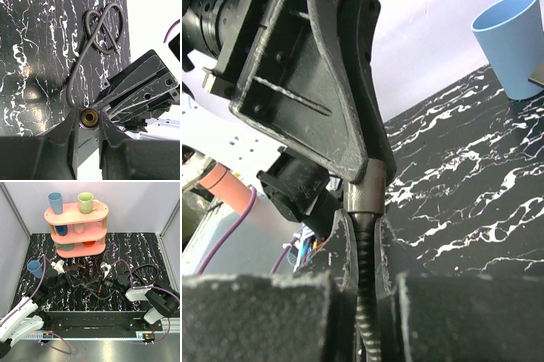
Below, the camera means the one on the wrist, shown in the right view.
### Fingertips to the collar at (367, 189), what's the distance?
0.8 in.

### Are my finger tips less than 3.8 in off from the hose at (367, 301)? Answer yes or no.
Yes.

